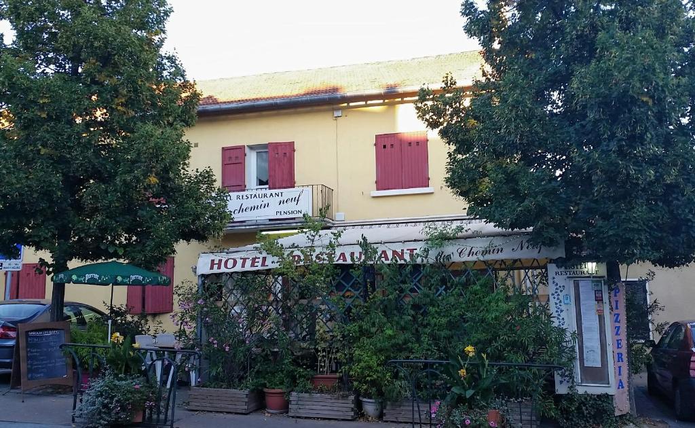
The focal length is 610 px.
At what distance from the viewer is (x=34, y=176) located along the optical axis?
941 centimetres

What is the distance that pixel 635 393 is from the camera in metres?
10.9

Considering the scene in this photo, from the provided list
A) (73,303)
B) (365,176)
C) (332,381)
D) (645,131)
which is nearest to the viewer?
(645,131)

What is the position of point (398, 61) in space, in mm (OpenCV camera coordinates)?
(1500, -4521, 18047)

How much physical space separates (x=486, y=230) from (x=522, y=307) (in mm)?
1557

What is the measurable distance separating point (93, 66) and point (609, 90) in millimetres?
7984

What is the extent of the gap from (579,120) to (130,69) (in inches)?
282

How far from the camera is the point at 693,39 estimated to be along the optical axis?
8031 mm

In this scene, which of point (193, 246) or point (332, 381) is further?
point (193, 246)

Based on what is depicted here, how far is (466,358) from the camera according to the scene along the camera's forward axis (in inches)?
291

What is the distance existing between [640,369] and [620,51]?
488 centimetres

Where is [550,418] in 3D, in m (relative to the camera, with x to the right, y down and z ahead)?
(2.70, 2.71, 8.09)

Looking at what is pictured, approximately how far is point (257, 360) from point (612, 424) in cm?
486

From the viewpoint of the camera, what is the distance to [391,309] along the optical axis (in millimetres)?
8383

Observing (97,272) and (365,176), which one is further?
(365,176)

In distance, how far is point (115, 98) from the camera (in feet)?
33.9

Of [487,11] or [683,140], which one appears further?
[487,11]

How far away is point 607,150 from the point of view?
7.27 m

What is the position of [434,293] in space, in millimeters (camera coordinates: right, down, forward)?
(1199, 1096, 8359)

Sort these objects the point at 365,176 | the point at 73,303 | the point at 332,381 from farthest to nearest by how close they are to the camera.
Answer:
the point at 365,176
the point at 73,303
the point at 332,381

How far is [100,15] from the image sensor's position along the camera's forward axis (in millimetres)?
10461

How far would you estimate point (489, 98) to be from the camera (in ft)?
29.4

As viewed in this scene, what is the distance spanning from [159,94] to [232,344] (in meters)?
4.93
